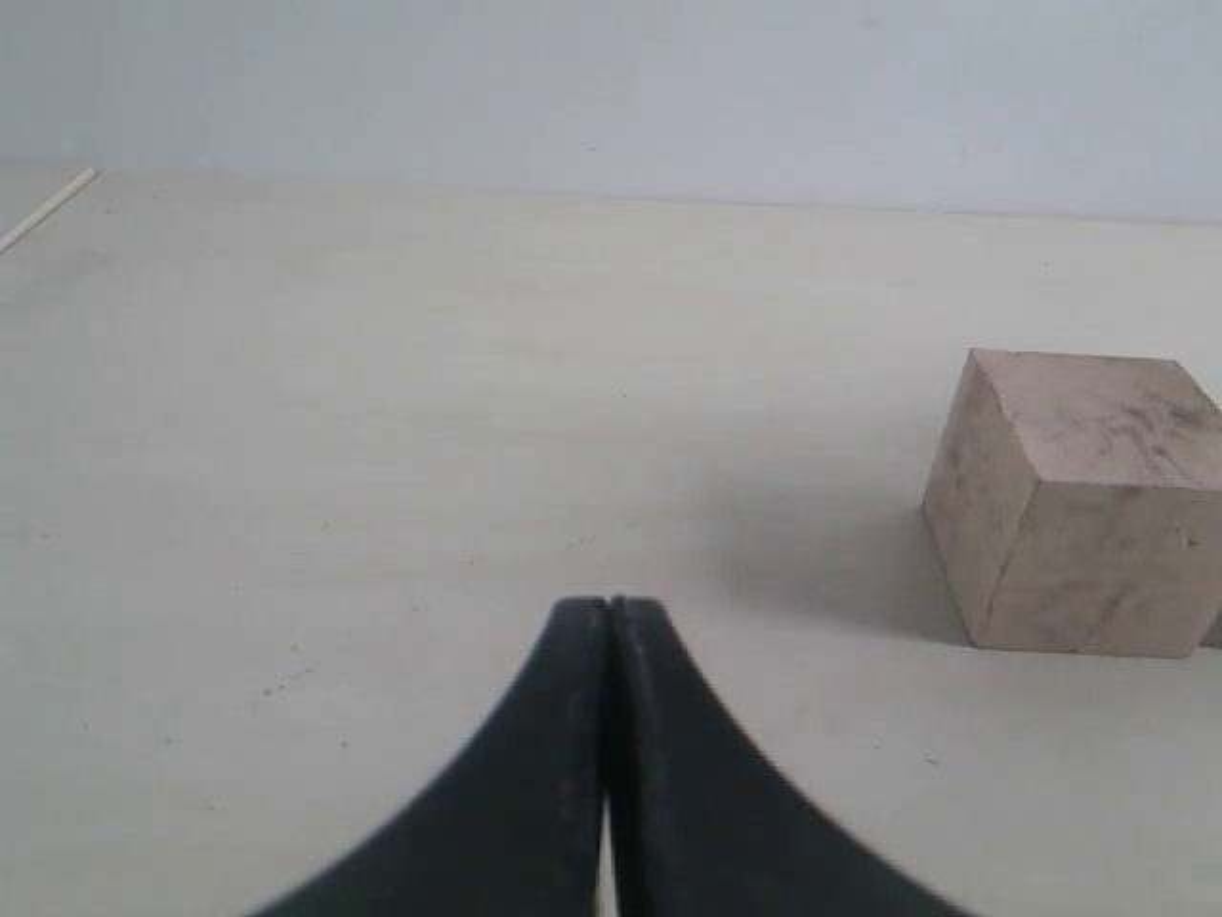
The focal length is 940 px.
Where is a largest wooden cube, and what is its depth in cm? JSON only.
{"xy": [1079, 505], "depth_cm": 29.3}
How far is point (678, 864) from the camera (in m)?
0.064
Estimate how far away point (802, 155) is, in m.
0.641
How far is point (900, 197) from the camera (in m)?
0.656
